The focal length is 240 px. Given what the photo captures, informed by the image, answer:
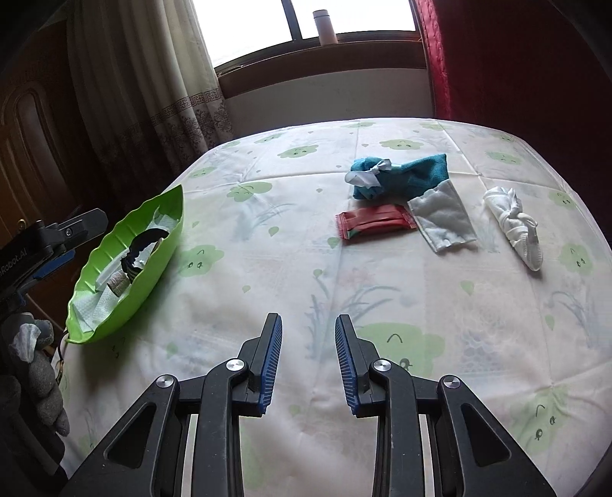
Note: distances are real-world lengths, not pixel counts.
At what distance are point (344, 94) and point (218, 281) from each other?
0.815 metres

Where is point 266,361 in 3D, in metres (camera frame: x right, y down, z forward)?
(-0.015, 0.039, 0.084)

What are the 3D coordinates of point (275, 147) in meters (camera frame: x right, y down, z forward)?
(-0.057, -0.205, 0.396)

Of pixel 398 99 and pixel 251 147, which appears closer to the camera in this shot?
pixel 251 147

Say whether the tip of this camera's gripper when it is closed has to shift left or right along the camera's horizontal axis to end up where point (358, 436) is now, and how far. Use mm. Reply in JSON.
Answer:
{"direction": "right", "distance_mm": 28}

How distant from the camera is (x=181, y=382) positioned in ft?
0.229

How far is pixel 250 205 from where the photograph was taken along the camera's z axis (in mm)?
275

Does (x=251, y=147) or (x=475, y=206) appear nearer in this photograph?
(x=475, y=206)

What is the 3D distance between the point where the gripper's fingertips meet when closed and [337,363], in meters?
0.033

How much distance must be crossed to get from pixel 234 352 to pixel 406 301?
4.93 inches

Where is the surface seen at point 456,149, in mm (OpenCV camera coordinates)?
(229, -169, 279)

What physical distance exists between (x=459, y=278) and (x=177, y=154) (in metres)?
1.089

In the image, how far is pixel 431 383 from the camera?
0.069 metres

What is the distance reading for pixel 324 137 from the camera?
1.255 ft

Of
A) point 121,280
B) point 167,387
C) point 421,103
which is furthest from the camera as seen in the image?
point 421,103

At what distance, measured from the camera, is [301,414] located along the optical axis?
117 millimetres

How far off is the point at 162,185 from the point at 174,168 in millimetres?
117

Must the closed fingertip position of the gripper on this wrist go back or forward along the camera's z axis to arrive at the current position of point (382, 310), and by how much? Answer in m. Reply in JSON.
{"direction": "forward", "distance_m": 0.022}

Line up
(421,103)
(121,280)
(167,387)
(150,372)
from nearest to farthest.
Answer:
(167,387)
(150,372)
(121,280)
(421,103)

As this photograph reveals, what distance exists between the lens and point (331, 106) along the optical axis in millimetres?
736

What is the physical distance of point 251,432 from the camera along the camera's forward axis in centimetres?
11.2

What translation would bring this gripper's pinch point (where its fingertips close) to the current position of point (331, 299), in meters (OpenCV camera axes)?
(0.016, -0.008, 0.038)

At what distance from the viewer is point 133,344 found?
0.170m

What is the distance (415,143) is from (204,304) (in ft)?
1.174

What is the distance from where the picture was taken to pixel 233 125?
85.7 cm

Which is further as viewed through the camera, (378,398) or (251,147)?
(251,147)

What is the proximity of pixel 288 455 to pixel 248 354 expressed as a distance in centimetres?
7.6
